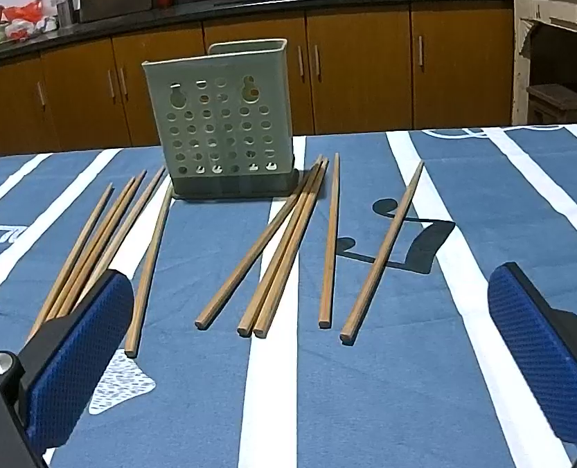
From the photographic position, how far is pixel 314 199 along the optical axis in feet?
1.309

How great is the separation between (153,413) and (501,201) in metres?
0.337

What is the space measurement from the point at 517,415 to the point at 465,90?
152.5 cm

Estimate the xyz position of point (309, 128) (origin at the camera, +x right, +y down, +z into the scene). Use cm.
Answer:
(8.1, -40.1, 159.5)

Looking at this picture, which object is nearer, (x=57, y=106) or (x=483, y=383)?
(x=483, y=383)

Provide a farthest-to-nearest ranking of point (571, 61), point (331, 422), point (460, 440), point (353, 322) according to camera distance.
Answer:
1. point (571, 61)
2. point (353, 322)
3. point (331, 422)
4. point (460, 440)

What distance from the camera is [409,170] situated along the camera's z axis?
0.441 m

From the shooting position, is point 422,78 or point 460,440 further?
point 422,78

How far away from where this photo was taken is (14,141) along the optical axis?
5.607 feet

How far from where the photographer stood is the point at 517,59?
4.239 ft

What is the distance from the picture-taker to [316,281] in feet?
1.011

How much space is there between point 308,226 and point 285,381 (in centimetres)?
16.5

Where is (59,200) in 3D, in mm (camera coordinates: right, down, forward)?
(-270, -28, 454)

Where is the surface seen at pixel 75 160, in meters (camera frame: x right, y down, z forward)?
(-0.307, -0.093, 0.557)

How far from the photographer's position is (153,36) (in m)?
1.422

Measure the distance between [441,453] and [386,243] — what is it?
0.180 metres

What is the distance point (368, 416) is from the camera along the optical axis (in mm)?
208

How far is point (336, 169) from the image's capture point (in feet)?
1.476

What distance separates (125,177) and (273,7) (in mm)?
1117

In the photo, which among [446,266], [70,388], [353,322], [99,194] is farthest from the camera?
[99,194]

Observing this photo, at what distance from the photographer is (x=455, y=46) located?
4.482 ft

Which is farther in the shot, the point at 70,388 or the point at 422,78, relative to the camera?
the point at 422,78
